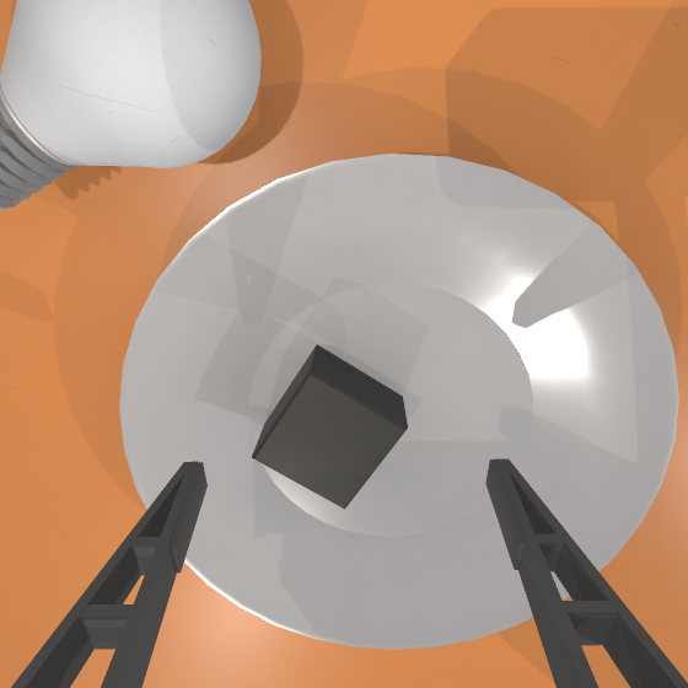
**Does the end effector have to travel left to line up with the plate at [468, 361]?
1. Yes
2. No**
2.

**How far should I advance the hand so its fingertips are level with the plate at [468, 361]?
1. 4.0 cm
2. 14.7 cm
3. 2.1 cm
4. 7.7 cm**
1.

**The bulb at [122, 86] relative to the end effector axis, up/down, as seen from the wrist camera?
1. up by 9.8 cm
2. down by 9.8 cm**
1.

